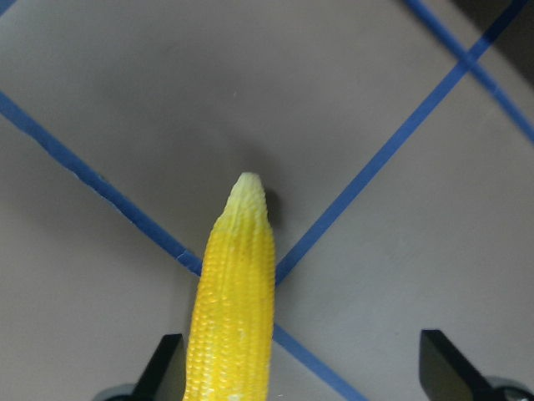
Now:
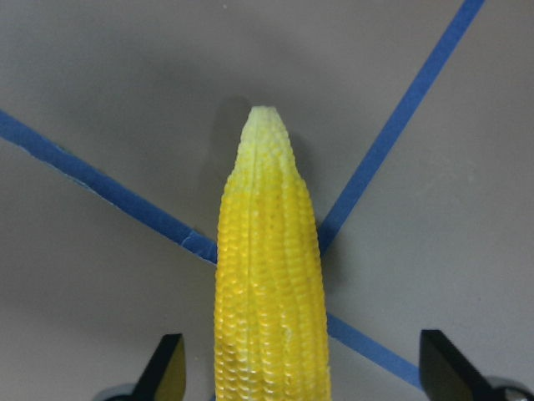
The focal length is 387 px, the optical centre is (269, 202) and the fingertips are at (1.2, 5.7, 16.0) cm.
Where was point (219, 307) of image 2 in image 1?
[196, 309]
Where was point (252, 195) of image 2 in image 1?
[231, 236]
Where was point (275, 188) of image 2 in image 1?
[249, 233]
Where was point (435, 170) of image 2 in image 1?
[375, 232]
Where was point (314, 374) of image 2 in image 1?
[256, 366]
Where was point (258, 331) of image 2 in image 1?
[221, 330]
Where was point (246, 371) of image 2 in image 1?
[209, 356]
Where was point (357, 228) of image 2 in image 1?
[310, 265]
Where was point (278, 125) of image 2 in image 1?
[258, 188]
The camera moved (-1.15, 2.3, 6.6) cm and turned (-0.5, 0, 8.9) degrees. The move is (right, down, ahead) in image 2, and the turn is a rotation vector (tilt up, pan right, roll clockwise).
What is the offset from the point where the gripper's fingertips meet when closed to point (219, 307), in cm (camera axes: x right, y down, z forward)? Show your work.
Match in image 1: (196, 309)
Lens distortion: small
Corrected for the turn = (196, 309) rotated by (0.5, 0, -8.9) degrees = (213, 315)
Disparity in y = 315 - 307 = 8 px, too small to triangulate
Depth by eye ≈ 16.0 cm
Right of the camera = (x - centre x) * depth / focal length = (219 - 269) * 16.0 / 387 = -2.1 cm
Down from the camera = (y - centre y) * depth / focal length = (307 - 202) * 16.0 / 387 = 4.3 cm
Offset = (right, down, depth) - fingertips = (-2.1, 4.3, 16.0) - (1.2, 5.7, 16.0) = (-3.3, -1.4, 0.0) cm
Would the fingertips close on that exact spot? maybe
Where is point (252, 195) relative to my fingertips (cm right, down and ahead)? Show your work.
Match in image 1: (231, 236)
Lens distortion: small
Corrected for the turn = (231, 236) rotated by (0.5, 0, -8.9) degrees = (236, 238)
Disparity in y = 238 - 195 = 43 px
Pixels from centre = 238 - 202 = 36 px
Depth = (focal length * move down - pixels from centre * move ahead) / disparity = (387 * 2.3 - 36 * 6.6) / 43 = (890.1 - 237.6) / 43 = 652.5 / 43 = 15.2 cm
Right of the camera = (x - centre x) * depth / focal length = (252 - 269) * 15.2 / 387 = -0.7 cm
Down from the camera = (y - centre y) * depth / focal length = (195 - 202) * 15.2 / 387 = -0.3 cm
Offset = (right, down, depth) - fingertips = (-0.7, -0.3, 15.2) - (1.2, 5.7, 16.0) = (-1.9, -6.0, -0.8) cm
Would the fingertips close on that exact spot? no
